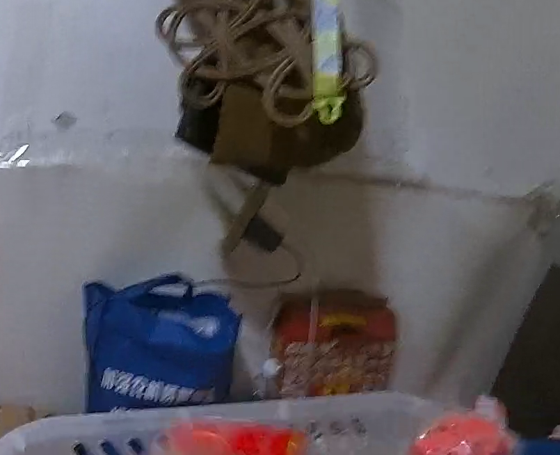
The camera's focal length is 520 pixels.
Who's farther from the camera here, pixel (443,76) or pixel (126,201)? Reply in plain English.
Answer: It would be pixel (443,76).
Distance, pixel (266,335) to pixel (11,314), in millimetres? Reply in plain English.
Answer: Estimated: 497 mm.
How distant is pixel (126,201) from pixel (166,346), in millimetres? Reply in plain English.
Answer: 266 mm or so.
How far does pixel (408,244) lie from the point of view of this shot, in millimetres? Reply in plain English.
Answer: Estimated at 1106 mm.
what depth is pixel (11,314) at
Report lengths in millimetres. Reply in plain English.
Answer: Roughly 824 mm from the viewpoint.
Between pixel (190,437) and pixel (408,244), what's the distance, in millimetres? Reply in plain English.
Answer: That's roughly 1013 mm.
